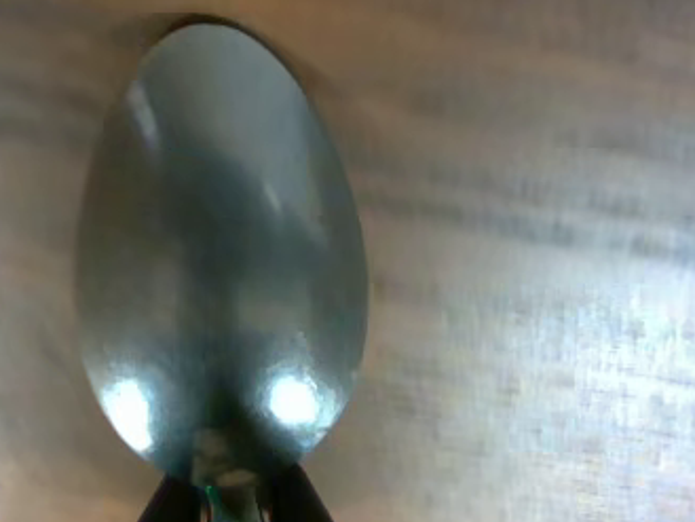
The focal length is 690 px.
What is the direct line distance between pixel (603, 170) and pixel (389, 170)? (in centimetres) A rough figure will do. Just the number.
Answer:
2
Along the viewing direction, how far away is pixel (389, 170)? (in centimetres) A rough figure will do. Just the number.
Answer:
7
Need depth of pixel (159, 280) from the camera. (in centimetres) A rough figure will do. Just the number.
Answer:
7
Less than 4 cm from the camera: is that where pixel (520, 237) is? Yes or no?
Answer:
no
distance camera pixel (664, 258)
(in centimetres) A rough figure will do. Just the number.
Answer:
8
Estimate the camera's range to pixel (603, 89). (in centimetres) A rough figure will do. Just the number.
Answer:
7
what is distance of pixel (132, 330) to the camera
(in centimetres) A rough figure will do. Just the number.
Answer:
7
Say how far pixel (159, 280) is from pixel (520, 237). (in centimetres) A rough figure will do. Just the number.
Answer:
4
